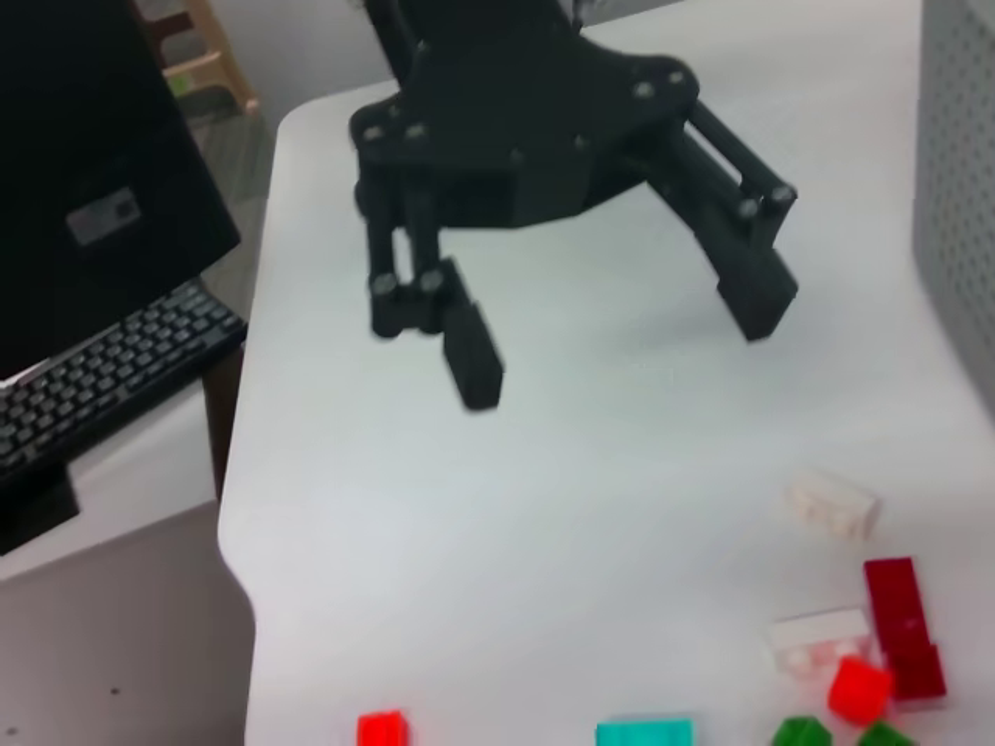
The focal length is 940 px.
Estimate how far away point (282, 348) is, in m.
0.494
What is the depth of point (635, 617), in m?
0.340
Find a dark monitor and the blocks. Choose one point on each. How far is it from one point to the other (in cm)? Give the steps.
Dark monitor: pixel (78, 173), depth ≈ 64.6 cm
Blocks: pixel (893, 614), depth ≈ 30.9 cm
Gap across the image ≈ 47.0 cm
Depth gap = 64.6 - 30.9 = 33.7 cm
Distance = √(gap across the image² + depth gap²) = √(47.0² + 33.7²) = 57.8 cm
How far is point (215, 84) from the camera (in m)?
2.255
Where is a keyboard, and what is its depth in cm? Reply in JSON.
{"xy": [108, 383], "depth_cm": 78.8}
